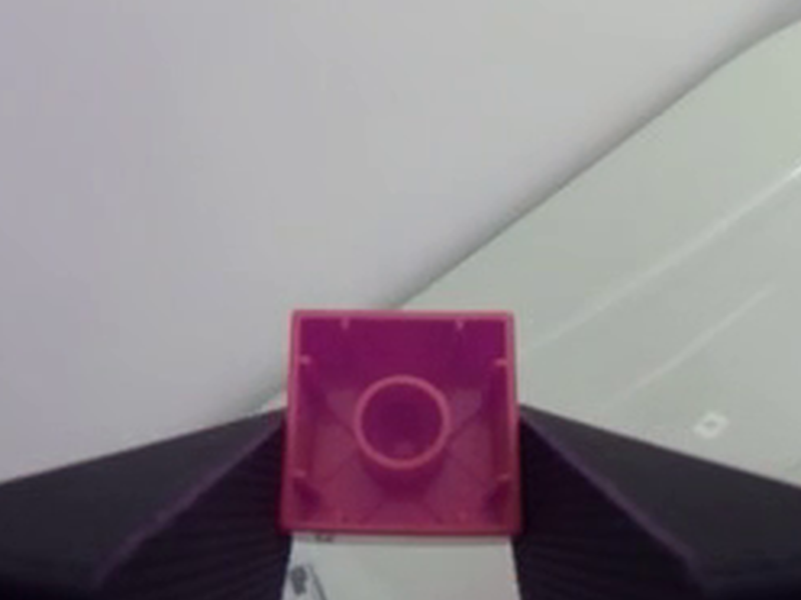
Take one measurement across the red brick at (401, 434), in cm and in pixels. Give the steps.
True span ~ 3.1 cm
Opposite edges: (399, 533), (404, 313)
Span in pixels = sqrt((404 - 399)**2 + (533 - 313)**2) = 220 px
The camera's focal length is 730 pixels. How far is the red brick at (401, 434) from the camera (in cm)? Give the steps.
Distance from the camera = focal length * true span / span in pixels = 730 * 3.1 / 220 = 10.3 cm
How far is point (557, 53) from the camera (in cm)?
59.0
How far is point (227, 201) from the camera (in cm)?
49.1
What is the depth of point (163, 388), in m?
0.518
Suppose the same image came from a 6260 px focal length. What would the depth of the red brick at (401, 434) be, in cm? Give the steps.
Distance from the camera = focal length * true span / span in pixels = 6260 * 3.1 / 220 = 88.2 cm
